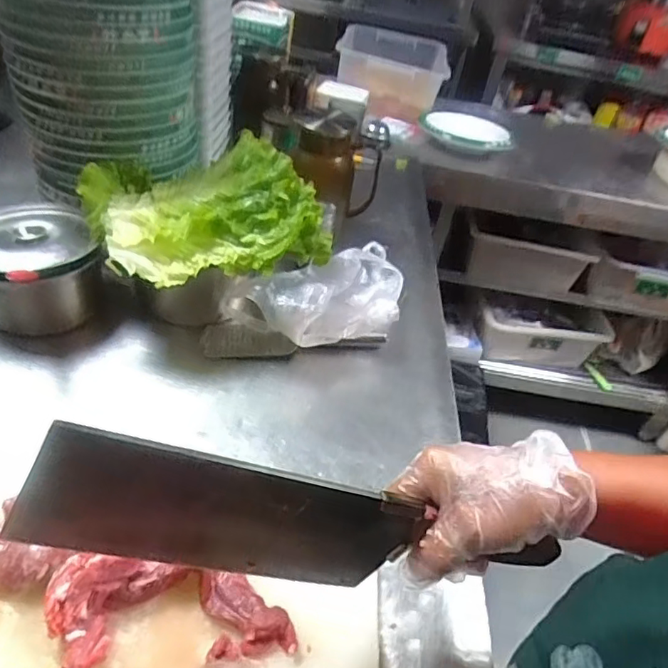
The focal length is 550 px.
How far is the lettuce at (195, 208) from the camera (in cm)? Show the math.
Endpoints: (91, 235), (314, 189)
True size ~ 25.3 cm
Size in the image = sqrt((314 - 91)**2 + (235 - 189)**2) = 228 px
Depth = focal length * true size / size in the image = 550 * 25.3 / 228 = 61.0 cm
